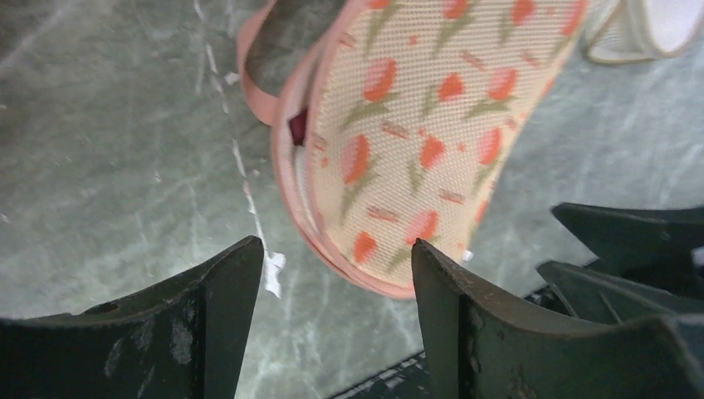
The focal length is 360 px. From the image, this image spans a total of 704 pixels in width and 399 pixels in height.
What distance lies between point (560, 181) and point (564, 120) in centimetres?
6.1

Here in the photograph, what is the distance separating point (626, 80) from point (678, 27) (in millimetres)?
56

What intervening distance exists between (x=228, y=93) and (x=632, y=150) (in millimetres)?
435

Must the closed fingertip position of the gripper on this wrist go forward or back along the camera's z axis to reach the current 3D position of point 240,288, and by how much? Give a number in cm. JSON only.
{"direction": "back", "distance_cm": 3.1}

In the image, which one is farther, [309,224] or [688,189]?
[688,189]

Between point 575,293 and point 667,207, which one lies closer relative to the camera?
point 575,293

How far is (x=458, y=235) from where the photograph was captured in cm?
26.1

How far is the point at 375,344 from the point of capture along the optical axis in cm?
30.3

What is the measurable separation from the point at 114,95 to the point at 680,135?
1.936ft

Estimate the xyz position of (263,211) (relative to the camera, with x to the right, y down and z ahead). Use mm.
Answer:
(-59, 7, 244)

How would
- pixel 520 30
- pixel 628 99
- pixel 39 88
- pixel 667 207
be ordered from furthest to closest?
1. pixel 667 207
2. pixel 628 99
3. pixel 520 30
4. pixel 39 88

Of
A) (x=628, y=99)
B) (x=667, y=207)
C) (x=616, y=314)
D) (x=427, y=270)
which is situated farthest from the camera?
(x=667, y=207)

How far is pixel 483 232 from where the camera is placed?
12.99 inches

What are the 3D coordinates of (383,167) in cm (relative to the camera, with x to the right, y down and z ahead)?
(2.0, -2.1, 22.2)

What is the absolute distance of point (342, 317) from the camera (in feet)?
0.934

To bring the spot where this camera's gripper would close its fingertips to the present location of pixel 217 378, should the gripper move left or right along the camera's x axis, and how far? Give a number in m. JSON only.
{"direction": "left", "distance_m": 0.031}

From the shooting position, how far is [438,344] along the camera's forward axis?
10.4 cm

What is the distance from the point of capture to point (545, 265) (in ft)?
0.750

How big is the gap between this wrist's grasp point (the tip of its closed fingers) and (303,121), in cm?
7.1

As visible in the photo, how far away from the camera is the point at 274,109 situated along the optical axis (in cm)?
23.0

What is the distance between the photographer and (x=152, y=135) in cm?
20.9

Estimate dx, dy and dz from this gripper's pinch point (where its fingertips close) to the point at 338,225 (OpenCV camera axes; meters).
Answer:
(-0.001, -0.004, 0.059)

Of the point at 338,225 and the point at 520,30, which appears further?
the point at 520,30

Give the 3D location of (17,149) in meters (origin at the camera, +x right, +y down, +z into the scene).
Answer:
(-0.174, -0.027, 0.185)

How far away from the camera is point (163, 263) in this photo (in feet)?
0.733

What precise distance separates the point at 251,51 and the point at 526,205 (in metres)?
0.282

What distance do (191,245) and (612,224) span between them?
0.294 meters
